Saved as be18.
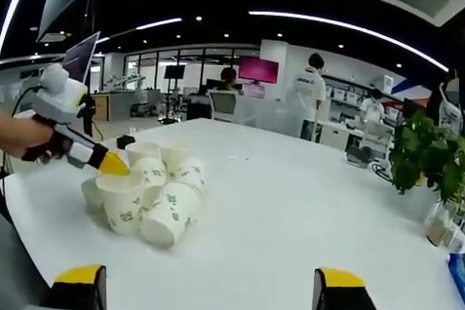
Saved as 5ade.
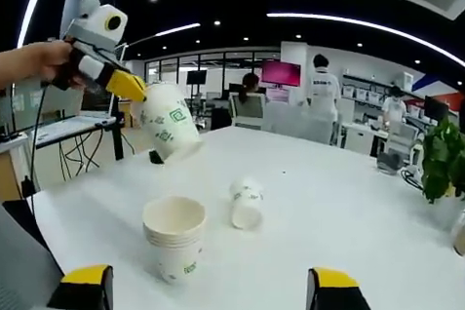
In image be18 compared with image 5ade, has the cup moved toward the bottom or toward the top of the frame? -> toward the bottom
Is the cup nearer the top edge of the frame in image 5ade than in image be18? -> yes
